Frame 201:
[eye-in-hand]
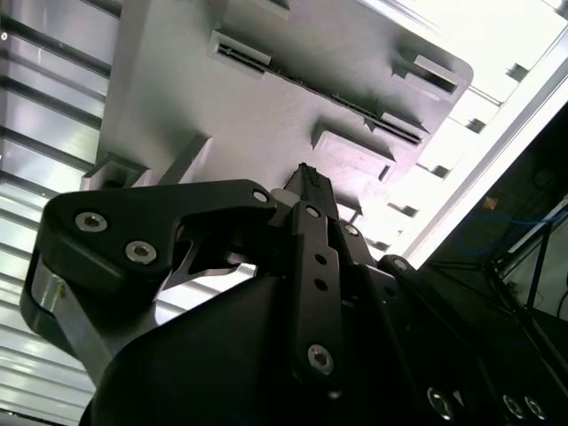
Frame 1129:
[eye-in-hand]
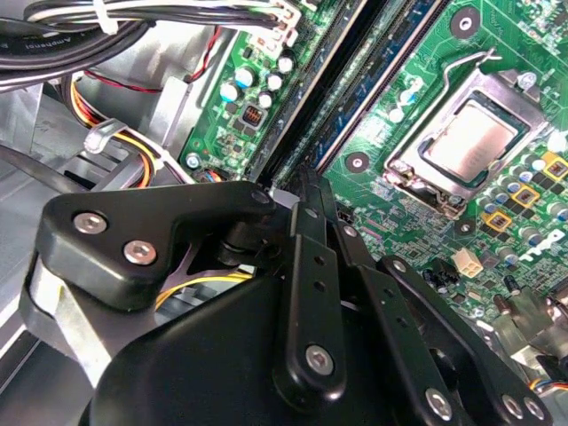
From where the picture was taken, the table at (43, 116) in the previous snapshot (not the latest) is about 25.5 centimeters away.
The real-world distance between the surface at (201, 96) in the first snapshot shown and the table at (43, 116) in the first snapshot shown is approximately 12.2 centimeters.
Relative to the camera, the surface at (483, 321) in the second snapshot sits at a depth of 23.8 centimeters.
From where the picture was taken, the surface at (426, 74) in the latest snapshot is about 15.6 centimeters away.
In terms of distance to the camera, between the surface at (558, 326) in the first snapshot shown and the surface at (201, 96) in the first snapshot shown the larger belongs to the surface at (558, 326) in the first snapshot shown.
